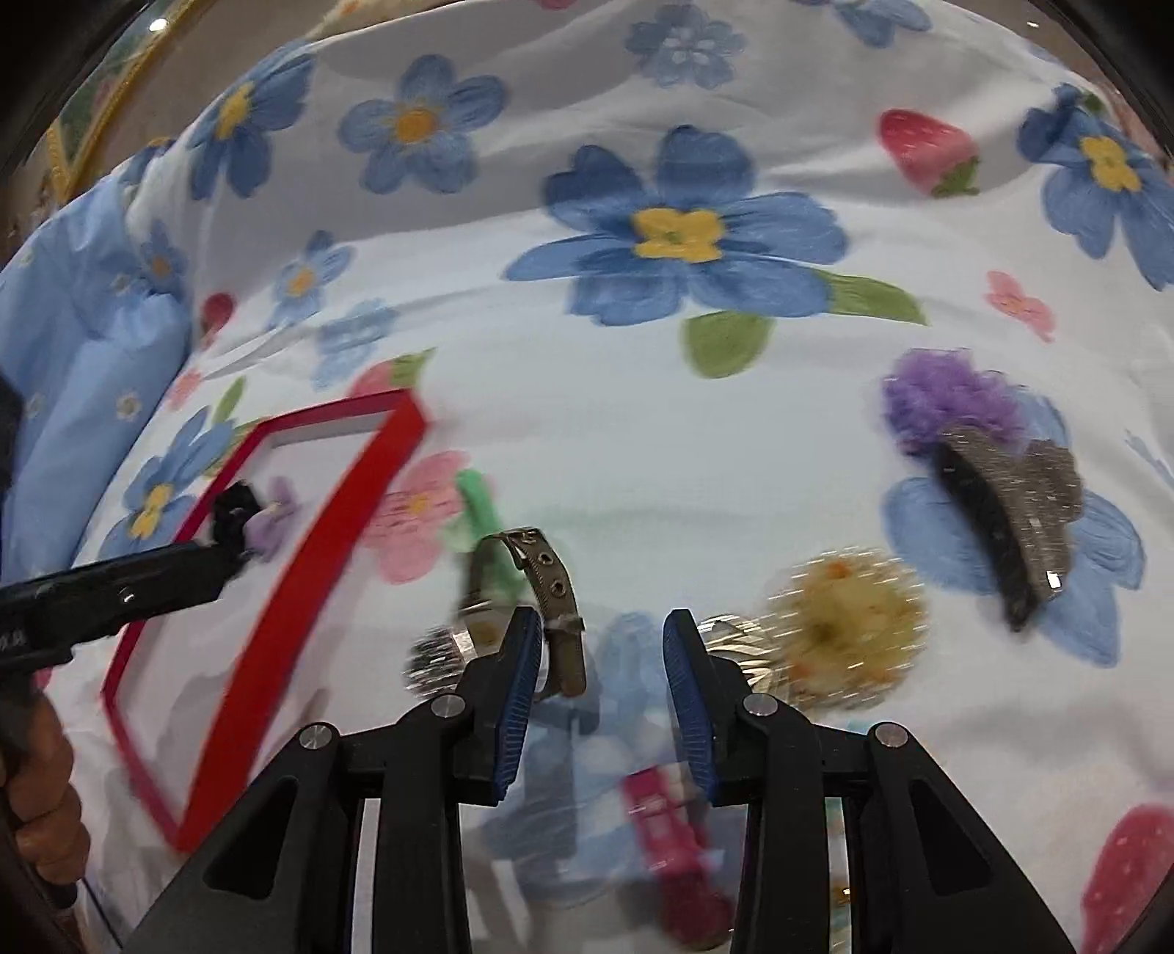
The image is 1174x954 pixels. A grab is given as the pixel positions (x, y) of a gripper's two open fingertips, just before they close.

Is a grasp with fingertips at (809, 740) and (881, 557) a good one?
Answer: No

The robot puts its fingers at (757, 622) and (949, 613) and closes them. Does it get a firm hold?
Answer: Yes

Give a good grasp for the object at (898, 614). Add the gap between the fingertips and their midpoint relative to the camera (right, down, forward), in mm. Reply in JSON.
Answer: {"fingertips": [[770, 685], [934, 597]], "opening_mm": 69, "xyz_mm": [86, 45, 124]}

